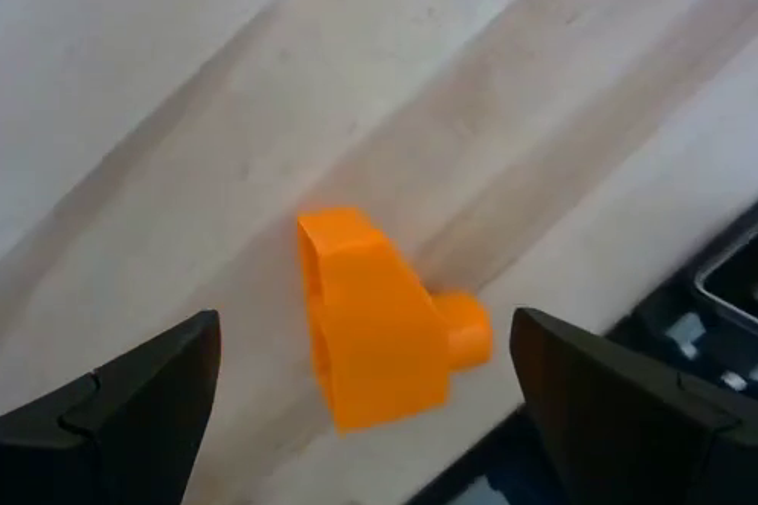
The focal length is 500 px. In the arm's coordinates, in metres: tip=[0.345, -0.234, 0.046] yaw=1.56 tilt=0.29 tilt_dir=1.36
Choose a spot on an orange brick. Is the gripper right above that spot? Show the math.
Orange brick: pixel (375, 337)
Going straight down, the gripper lands at: (337, 278)
Offset right in the picture ≈ 0.011 m
Offset up in the picture ≈ -0.020 m
Picture right, in the arm's axes = (cos(yaw), sin(yaw)) = (cos(1.56), sin(1.56)) = (0.011, 1.000)
Picture up, in the arm's axes = (-sin(yaw), cos(yaw)) = (-1.000, 0.011)
Move = offset right * picture right + offset up * picture up = 0.011 * (0.011, 1.000) + (-0.020) * (-1.000, 0.011) = (0.020, 0.011) m
New position = tip + move = (0.345, -0.234) + (0.020, 0.011) = (0.365, -0.223) m
Distance to move = sqrt(0.020^2 + 0.011^2) = 0.023 m
Lined up (within 0.02 m)? 0.023 >= 0.02, so no
